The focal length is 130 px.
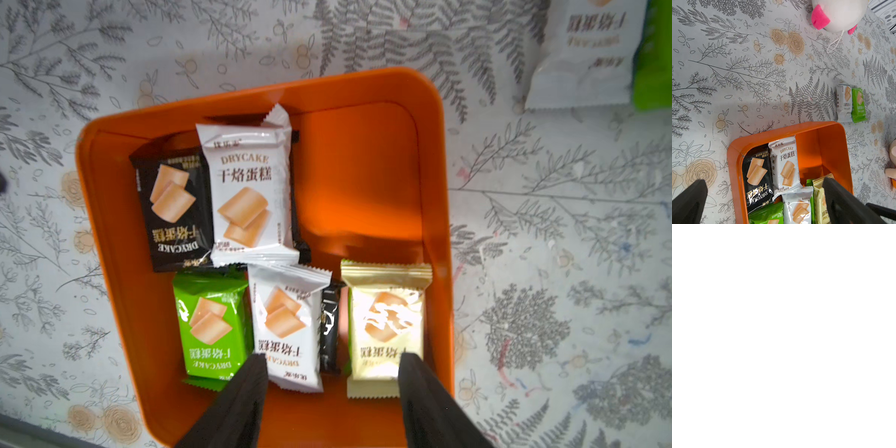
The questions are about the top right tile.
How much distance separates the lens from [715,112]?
161 millimetres

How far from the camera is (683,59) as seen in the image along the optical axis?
5.52 inches

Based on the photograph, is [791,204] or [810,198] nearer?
[791,204]

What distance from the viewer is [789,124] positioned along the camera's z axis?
0.24 m

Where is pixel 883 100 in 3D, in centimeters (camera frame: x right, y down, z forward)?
(31.1, -3.3, 46.9)

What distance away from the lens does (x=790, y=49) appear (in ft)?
0.81

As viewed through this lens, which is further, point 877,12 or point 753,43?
point 877,12

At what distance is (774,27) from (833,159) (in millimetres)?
251

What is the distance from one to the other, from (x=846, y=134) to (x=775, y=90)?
0.22 m

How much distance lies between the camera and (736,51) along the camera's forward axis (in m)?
0.18

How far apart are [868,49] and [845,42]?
0.393 ft

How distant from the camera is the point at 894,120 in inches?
20.14

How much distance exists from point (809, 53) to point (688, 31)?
0.726ft

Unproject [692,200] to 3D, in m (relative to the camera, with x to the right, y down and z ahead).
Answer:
(-0.057, 0.052, 0.069)

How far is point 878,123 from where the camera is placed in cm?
44.0

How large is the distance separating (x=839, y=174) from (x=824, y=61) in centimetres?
22.0

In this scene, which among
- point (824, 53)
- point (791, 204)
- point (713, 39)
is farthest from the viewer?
point (824, 53)

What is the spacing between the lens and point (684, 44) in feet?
0.47

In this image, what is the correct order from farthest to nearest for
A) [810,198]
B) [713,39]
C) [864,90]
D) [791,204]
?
[864,90] → [810,198] → [791,204] → [713,39]

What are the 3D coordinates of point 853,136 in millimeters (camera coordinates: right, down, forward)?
(173, 59, 359)

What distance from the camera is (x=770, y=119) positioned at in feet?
0.70

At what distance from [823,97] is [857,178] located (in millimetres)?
218
